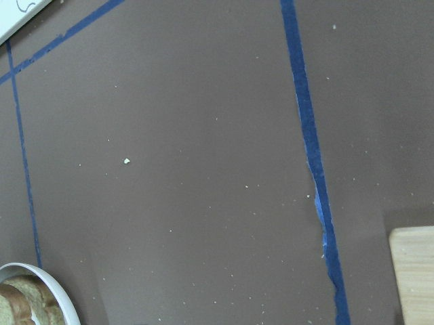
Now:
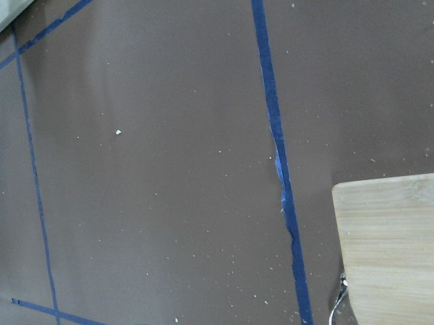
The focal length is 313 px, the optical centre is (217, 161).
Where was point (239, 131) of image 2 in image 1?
[270, 164]
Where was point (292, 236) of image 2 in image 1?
[336, 286]
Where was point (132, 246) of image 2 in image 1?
[142, 287]
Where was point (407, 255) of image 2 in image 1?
out of view
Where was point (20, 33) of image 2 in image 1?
[16, 52]
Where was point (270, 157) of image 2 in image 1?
[308, 195]
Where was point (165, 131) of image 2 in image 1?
[181, 161]
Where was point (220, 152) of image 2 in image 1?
[246, 187]
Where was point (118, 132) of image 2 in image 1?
[126, 161]
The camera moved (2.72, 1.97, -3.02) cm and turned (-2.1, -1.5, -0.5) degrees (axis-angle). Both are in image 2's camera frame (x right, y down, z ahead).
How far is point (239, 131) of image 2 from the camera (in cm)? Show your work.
Match in image 1: (270, 164)
Lens distortion: small
Corrected for the turn = (270, 164) rotated by (2.1, 1.5, 0.5) degrees = (279, 153)
Parallax in x = 279 - 239 = 40 px
Pixels from centre = 279 - 217 = 62 px
Depth = (focal length * move right - pixels from centre * move ahead) / parallax = (313 * 2.72 - 62 * (-3.02)) / 40 = (851.36 - (-187.24)) / 40 = 1038.6 / 40 = 26.0 cm
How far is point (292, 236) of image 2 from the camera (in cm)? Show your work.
Match in image 1: (336, 286)
Lens distortion: small
Corrected for the turn = (336, 286) rotated by (2.1, 1.5, 0.5) degrees = (343, 275)
Parallax in x = 343 - 292 = 51 px
Pixels from centre = 343 - 217 = 126 px
Depth = (focal length * move right - pixels from centre * move ahead) / parallax = (313 * 2.72 - 126 * (-3.02)) / 51 = (851.36 - (-380.52)) / 51 = 1231.88 / 51 = 24.2 cm
